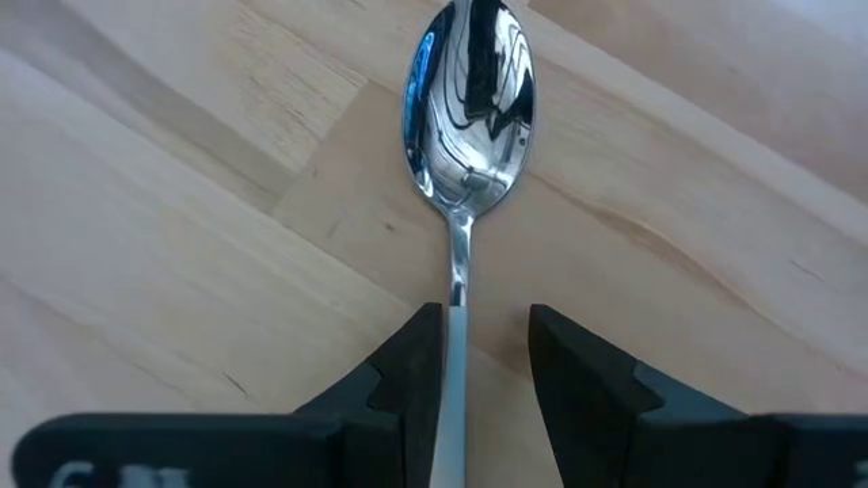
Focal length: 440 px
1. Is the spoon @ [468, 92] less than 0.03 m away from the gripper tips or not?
no
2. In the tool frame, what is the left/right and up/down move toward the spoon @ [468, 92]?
left 0.003 m; up 0.054 m
